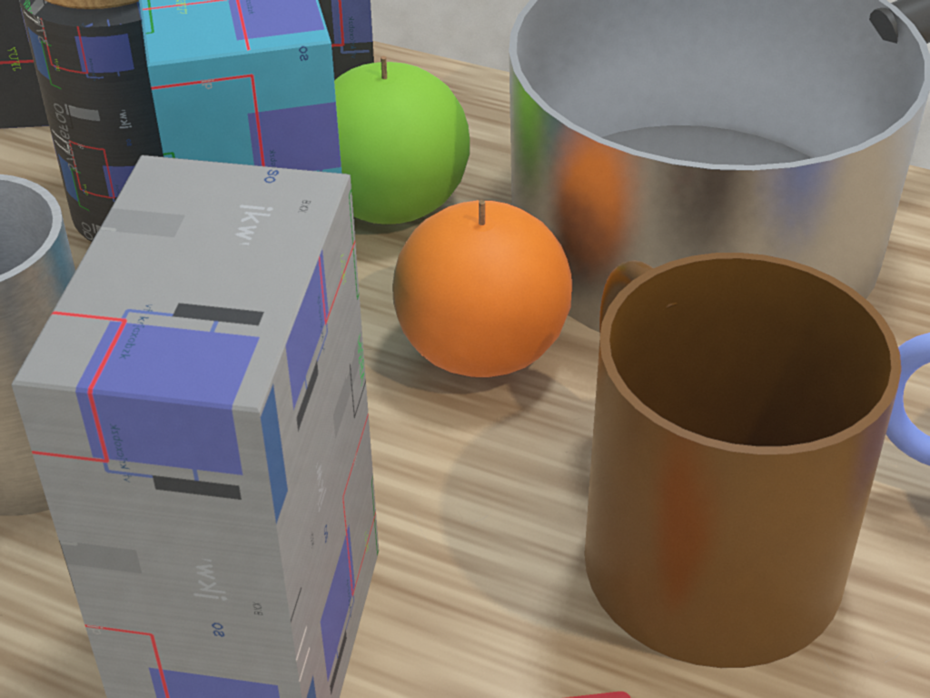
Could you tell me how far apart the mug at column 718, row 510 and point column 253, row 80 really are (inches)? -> Measured point to point, the mug at column 718, row 510 and point column 253, row 80 are 7.8 inches apart.
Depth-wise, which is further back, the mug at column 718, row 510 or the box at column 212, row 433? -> Given the mug at column 718, row 510 and the box at column 212, row 433, the farther one from the lens is the mug.
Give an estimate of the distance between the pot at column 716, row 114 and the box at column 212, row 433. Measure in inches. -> The real-world distance between the pot at column 716, row 114 and the box at column 212, row 433 is approximately 16.6 inches.
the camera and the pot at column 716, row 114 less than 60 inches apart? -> Yep
